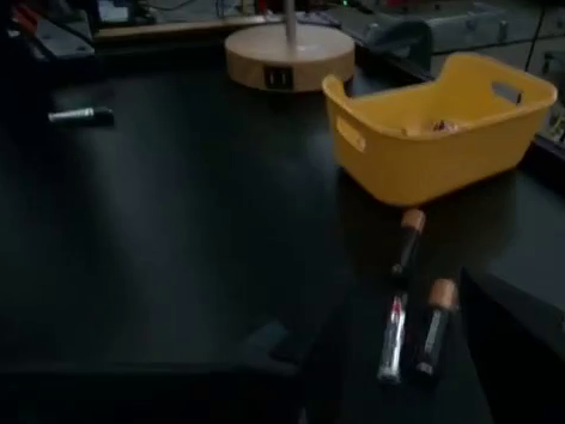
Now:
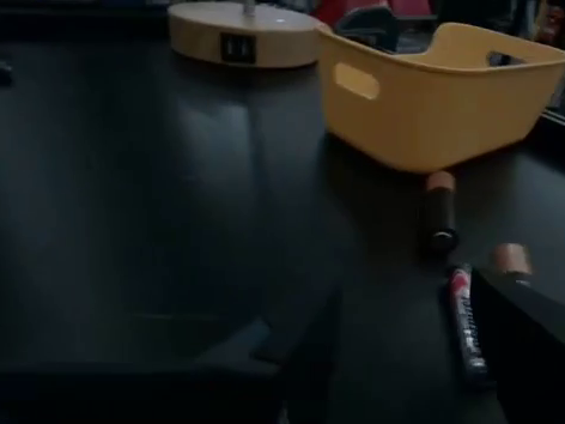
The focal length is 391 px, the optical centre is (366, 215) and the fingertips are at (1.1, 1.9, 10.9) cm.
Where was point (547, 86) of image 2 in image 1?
[530, 125]
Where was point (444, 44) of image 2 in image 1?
[450, 77]
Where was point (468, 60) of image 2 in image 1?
[472, 91]
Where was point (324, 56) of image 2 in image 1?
[330, 107]
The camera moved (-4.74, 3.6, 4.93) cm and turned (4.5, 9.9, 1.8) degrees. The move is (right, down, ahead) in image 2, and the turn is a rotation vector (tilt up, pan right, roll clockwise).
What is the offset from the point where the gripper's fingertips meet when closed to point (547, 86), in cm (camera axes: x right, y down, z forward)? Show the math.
Same point in image 1: (530, 125)
Lens distortion: small
Corrected for the turn = (530, 125) rotated by (-4.5, -9.9, -1.8) degrees = (451, 157)
Shift in x = 451 - 547 = -96 px
Pixels from centre = 451 - 366 = 85 px
Depth = (focal length * move right - pixels from centre * move ahead) / shift = (391 * (-4.74) - 85 * 4.93) / (-96) = (-1853.34 - 419.05) / (-96) = -2272.39 / (-96) = 23.7 cm
Right of the camera = (x - centre x) * depth / focal length = (547 - 366) * 23.7 / 391 = 11.0 cm
Down from the camera = (y - centre y) * depth / focal length = (86 - 215) * 23.7 / 391 = -7.8 cm
Offset = (right, down, depth) - fingertips = (11.0, -7.8, 23.7) - (1.1, 1.9, 10.9) = (9.9, -9.7, 12.8) cm
If I closed now, would that point be between the fingertips? no
